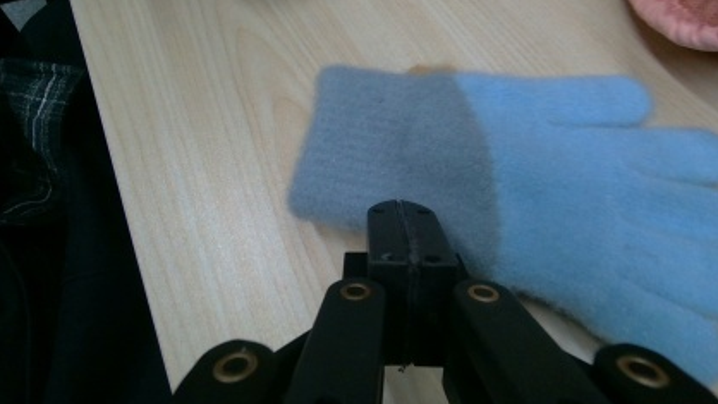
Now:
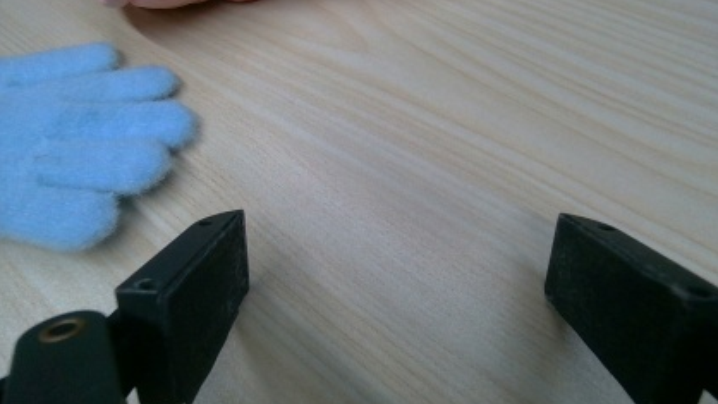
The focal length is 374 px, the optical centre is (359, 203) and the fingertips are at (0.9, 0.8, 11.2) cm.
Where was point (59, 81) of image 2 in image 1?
[607, 132]
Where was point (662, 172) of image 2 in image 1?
out of view
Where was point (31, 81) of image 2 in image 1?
[573, 123]
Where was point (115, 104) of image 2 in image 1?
[685, 184]
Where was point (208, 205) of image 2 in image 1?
out of view
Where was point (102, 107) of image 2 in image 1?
[671, 186]
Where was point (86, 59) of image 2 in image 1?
[624, 102]
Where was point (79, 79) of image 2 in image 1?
[629, 134]
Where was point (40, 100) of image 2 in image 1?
[599, 158]
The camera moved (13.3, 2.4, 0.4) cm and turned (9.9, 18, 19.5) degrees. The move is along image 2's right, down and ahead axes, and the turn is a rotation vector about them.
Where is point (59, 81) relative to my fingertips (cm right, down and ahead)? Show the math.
Same point in image 1: (607, 132)
Lens distortion: small
Without the rotation = (607, 132) rotated by (-9.9, -18, -19.5) degrees = (440, 153)
Disparity in x = 440 − 59 = 381 px
Pixels from centre = 440 − 359 = 81 px
Depth = (focal length × move right − pixels from centre × move ahead) ÷ disparity = (374 × 13.3 − 81 × 0.4) ÷ 381 = (4974.2 − 32.4) ÷ 381 = 4941.8 ÷ 381 = 13.0 cm
Right of the camera = (x − centre x) × depth ÷ focal length = (59 − 359) × 13.0 ÷ 374 = -10.4 cm
Down from the camera = (y − centre y) × depth ÷ focal length = (81 − 203) × 13.0 ÷ 374 = -4.2 cm
Offset = (right, down, depth) − fingertips = (-10.4, -4.2, 13.0) − (0.9, 0.8, 11.2) = (-11.3, -5.0, 1.8) cm
If I closed now, would that point be between the fingertips? no
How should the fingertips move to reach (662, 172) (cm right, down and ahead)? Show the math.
Same point in image 1: out of view, so can't triangulate
Estimated depth ≈ 12.0 cm
Right of the camera = (x − centre x) × depth ÷ focal length = (662 − 359) × 12.0 ÷ 374 = 9.7 cm
Down from the camera = (y − centre y) × depth ÷ focal length = (172 − 203) × 12.0 ÷ 374 = -1.0 cm
Offset = (right, down, depth) − fingertips = (9.7, -1.0, 12.0) − (0.9, 0.8, 11.2) = (8.8, -1.8, 0.8) cm
If I closed now, would that point be between the fingertips? no
